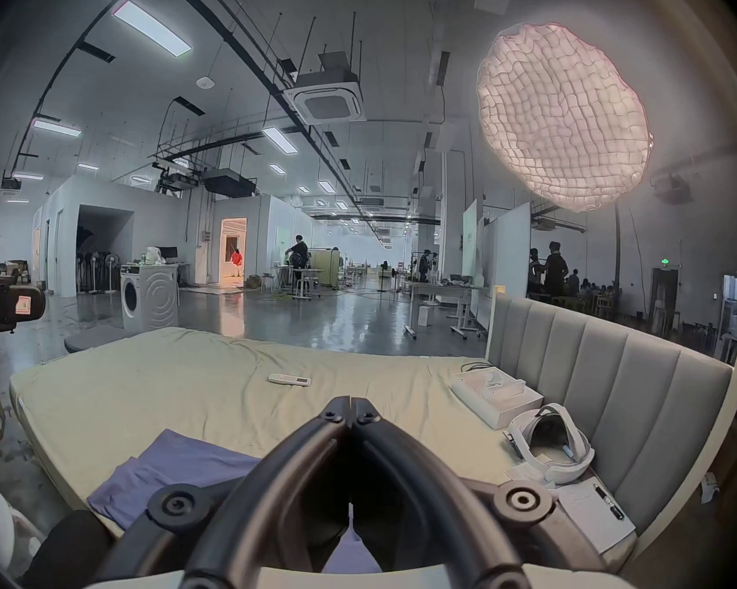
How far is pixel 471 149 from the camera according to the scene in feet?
18.598

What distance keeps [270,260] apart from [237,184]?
2.573m

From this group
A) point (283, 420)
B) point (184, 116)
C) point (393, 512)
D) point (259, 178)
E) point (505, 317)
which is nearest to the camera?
point (393, 512)

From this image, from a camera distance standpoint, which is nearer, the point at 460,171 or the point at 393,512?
the point at 393,512

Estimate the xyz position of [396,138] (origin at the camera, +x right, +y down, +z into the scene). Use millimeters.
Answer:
(926, -4704, 6594)

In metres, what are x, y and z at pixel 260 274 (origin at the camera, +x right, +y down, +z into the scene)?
(-3.255, -0.596, 7.045)

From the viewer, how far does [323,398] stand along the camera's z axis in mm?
765

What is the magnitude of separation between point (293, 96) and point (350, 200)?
4976mm

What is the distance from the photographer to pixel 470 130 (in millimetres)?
5554

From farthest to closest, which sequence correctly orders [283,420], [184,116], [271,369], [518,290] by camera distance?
[184,116] > [518,290] > [271,369] > [283,420]

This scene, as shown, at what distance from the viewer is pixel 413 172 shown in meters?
7.629

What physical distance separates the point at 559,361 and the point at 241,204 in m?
8.437

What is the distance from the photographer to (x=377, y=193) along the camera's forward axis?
791.4 cm

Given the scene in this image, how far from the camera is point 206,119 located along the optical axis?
4.780m

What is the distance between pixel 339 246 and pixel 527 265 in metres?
5.767

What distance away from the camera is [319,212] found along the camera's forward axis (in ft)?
25.567

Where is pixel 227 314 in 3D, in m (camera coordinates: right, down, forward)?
(-2.483, 0.346, 3.933)

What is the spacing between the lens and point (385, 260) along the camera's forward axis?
24.131 ft

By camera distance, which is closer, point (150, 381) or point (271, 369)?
point (150, 381)

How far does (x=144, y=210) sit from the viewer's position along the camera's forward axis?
15.918 feet

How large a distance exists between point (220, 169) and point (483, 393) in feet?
25.559

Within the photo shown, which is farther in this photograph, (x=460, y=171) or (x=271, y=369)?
(x=460, y=171)

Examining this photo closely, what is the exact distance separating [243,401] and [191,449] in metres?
0.263
